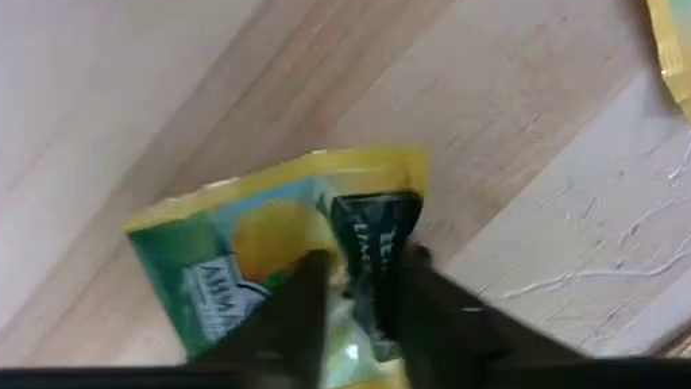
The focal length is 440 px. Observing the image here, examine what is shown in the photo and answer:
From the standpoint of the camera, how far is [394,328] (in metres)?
0.095

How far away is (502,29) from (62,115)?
97 mm

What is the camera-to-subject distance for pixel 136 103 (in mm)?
93

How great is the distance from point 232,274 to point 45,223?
0.047 metres

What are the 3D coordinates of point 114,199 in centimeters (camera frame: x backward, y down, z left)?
(-9.6, 0.1, 5.2)

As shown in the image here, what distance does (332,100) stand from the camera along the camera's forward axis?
0.095m

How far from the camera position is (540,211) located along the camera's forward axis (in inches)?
4.01

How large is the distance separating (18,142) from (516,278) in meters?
0.117

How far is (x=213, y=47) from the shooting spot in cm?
9.2

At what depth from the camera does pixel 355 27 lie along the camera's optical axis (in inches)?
3.66

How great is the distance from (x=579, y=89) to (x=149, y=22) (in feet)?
0.306

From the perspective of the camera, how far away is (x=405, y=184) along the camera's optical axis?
0.090 m

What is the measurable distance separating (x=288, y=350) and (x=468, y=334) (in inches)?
1.05

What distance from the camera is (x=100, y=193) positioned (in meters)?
0.095

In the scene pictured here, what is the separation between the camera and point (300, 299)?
3.08 inches

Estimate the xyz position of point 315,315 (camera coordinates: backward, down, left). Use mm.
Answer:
(-75, 21, 5)

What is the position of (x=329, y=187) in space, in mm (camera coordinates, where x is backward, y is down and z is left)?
(-87, -1, 3)

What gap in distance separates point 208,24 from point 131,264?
2.22 inches
